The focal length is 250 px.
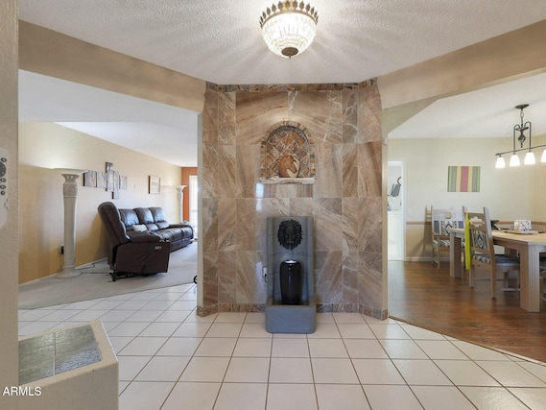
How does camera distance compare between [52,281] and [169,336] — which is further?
[52,281]

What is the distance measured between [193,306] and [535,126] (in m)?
6.20

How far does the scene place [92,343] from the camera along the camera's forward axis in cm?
104

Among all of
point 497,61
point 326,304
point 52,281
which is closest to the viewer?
point 497,61

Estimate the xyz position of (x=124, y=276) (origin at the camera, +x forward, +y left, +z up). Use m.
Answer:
(4.20, 2.41, -1.15)

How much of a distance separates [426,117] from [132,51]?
397cm

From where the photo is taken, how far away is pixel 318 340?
2196 millimetres

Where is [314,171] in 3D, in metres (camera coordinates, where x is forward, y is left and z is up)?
(2.73, -0.45, 0.36)

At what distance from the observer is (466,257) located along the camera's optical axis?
355 cm

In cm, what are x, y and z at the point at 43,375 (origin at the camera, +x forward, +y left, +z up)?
(83, 73, -55)

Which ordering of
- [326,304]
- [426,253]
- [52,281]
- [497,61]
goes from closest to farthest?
[497,61] → [326,304] → [52,281] → [426,253]

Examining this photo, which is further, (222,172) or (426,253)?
(426,253)

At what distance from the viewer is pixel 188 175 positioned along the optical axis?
9.33m

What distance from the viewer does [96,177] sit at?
513 centimetres

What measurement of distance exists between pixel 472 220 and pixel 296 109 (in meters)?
3.41

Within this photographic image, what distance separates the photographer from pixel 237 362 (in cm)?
190

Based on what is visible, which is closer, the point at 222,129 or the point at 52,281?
the point at 222,129

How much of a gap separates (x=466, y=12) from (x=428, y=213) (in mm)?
4156

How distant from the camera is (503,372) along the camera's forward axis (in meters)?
1.76

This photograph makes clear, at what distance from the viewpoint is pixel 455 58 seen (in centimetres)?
209

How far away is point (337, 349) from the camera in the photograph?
2060 millimetres

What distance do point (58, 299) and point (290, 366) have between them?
3.09 metres

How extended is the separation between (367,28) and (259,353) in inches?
102
